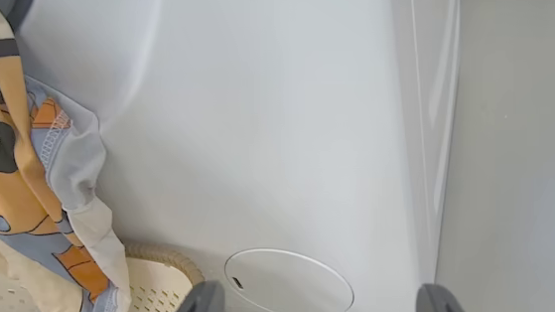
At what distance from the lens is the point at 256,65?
236 millimetres

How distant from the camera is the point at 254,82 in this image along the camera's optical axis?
24.5 cm

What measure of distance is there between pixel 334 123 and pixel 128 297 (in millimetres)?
264

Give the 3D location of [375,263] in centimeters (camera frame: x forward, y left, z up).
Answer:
(33.0, -6.9, -7.5)

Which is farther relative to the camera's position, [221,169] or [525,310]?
[525,310]

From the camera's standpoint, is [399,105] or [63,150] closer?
[399,105]

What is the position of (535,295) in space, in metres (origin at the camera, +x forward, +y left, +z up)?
(0.395, -0.223, -0.119)

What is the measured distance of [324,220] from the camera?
310 millimetres

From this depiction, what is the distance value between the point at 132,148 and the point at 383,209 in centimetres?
15.9

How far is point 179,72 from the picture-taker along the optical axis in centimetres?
25.4

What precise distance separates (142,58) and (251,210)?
0.119 metres

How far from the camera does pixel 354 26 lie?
0.684 ft

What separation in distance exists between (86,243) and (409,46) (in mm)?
245

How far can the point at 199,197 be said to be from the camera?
326 mm

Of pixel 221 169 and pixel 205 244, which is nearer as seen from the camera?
pixel 221 169

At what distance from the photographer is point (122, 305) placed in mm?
417

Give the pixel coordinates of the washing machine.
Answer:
(264, 58)

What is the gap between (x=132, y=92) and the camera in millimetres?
275
